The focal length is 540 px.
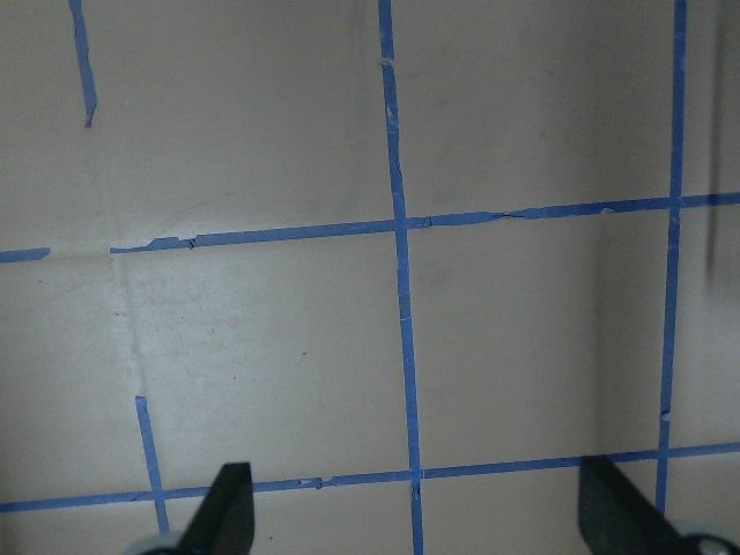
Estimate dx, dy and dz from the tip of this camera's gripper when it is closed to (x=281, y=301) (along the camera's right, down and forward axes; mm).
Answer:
(-92, -37, 316)

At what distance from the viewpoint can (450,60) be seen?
437 mm

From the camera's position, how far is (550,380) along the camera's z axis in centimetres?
49.8

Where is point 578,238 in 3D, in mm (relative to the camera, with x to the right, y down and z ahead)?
(180, -34, 470)

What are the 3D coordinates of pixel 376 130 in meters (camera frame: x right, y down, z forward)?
(0.003, -0.123, 0.447)

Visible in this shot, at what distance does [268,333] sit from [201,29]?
0.258 meters

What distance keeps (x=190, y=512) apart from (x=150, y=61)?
410 mm

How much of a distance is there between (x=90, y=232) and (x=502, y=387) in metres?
0.389

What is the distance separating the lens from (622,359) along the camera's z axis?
0.495 m

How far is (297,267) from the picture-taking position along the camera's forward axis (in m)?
0.470

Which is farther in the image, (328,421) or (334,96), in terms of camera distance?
(328,421)

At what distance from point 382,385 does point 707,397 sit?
1.006ft

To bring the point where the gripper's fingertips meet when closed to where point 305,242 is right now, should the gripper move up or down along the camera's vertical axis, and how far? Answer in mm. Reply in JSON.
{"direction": "up", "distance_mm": 88}

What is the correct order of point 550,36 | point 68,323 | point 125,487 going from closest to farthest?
point 550,36 → point 68,323 → point 125,487

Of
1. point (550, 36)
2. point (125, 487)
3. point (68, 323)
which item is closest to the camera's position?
point (550, 36)

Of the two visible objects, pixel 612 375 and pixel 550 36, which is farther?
pixel 612 375

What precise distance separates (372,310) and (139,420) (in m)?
0.240

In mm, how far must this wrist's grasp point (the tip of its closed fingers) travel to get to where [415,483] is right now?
385

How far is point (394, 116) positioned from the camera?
445 mm

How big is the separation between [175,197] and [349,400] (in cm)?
23.7

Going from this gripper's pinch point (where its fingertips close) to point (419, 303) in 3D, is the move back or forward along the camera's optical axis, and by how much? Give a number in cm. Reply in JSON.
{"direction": "forward", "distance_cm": 31.9}

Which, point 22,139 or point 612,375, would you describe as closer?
point 22,139

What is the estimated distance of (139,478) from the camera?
1.672 ft

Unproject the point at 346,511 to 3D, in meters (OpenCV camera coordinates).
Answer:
(-0.025, 0.227, 0.522)

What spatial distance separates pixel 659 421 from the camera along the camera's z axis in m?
0.509

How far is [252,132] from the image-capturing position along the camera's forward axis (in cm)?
44.5

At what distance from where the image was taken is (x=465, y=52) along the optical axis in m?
0.436
